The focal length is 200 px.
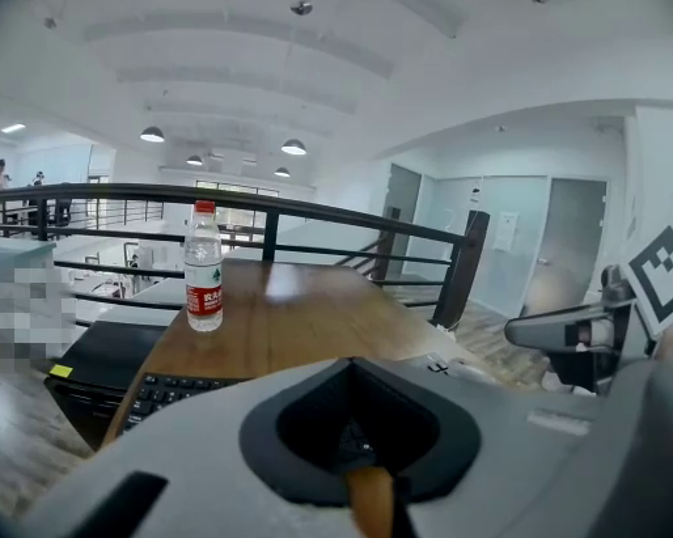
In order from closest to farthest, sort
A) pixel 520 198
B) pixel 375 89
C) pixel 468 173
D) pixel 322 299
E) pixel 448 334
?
pixel 322 299 < pixel 448 334 < pixel 520 198 < pixel 375 89 < pixel 468 173

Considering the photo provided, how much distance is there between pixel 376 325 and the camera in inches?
18.04

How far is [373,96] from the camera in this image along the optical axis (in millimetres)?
2912

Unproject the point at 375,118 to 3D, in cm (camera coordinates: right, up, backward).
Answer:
(65.5, 263.6, -290.6)

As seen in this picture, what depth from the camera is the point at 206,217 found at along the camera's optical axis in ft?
0.943

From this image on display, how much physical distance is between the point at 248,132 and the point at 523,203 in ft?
20.358

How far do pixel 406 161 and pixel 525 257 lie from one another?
2.868 metres

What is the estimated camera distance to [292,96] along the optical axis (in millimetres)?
3229

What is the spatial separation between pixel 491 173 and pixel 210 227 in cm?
427.3

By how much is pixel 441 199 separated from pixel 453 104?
263.2cm

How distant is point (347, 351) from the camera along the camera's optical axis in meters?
0.347

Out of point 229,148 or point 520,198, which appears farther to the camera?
point 229,148

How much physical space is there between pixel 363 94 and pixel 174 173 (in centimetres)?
553.7

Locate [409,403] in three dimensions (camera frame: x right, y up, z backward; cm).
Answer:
(2.8, -5.3, -6.6)

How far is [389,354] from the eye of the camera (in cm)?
35.2

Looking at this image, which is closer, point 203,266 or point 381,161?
point 203,266

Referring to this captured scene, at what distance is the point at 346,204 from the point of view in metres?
4.279

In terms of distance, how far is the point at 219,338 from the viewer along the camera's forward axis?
12.35 inches

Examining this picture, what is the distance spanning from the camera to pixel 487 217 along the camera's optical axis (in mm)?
1466

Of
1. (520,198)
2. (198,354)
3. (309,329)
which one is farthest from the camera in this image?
(520,198)

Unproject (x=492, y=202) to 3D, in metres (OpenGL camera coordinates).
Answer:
(2.832, 1.213, -2.894)

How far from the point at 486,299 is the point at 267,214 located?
3798 millimetres

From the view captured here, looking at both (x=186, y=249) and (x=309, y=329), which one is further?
(x=309, y=329)
